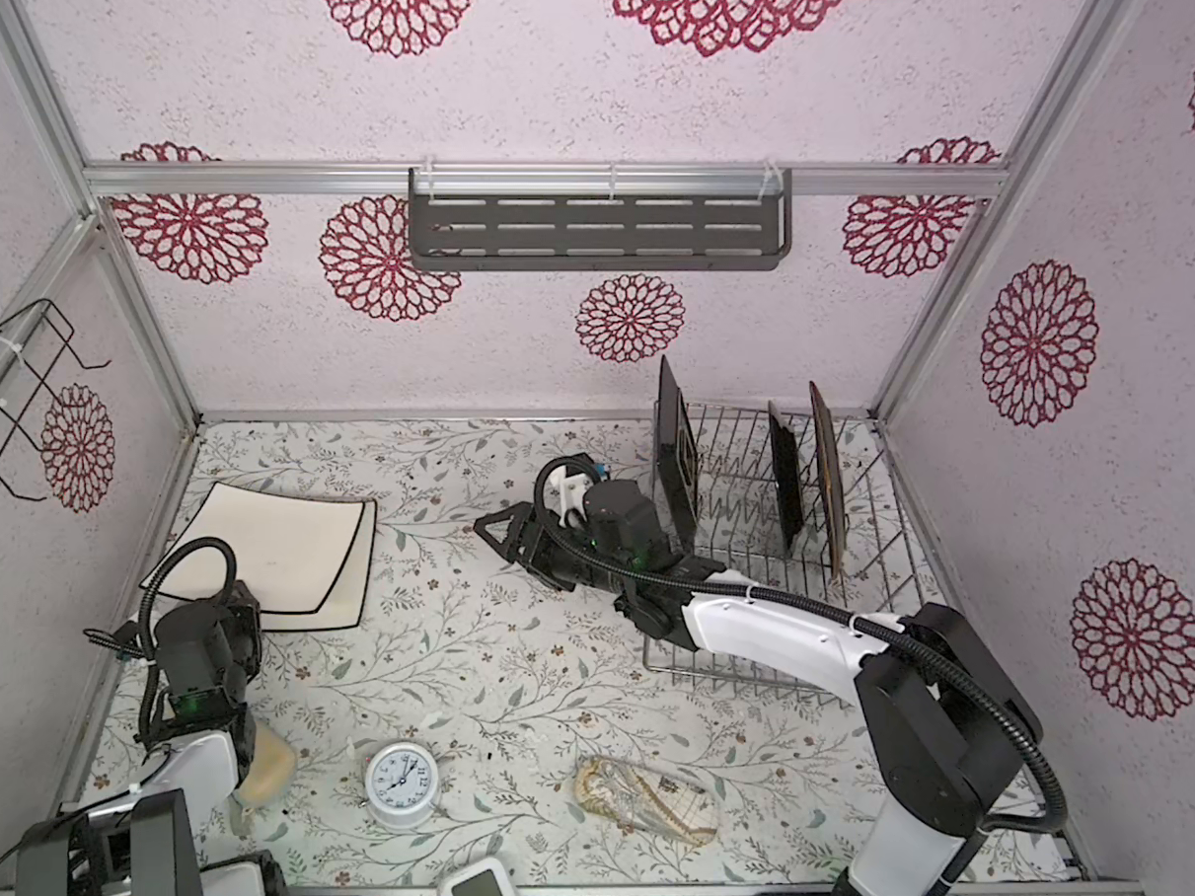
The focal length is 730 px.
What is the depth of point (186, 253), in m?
1.035
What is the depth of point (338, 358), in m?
1.188
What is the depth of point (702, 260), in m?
0.950
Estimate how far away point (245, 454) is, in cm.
118.7
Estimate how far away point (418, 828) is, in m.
0.827
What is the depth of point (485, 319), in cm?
113.6
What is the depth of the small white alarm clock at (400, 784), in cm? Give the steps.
Opposite edges: (372, 757), (428, 812)
Real size ~ 8.8 cm
Size in pixels = sqrt((428 - 372)**2 + (812 - 757)**2) = 78 px
Distance = focal length * real size / size in pixels = 730 * 8.8 / 78 = 82.4 cm
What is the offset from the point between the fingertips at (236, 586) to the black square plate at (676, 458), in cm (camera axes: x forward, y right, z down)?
2.8, 54.2, -15.7
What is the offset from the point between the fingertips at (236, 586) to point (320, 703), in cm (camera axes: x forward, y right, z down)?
3.2, 9.4, 15.1
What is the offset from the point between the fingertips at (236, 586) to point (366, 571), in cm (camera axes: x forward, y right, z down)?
13.5, 13.3, -0.2
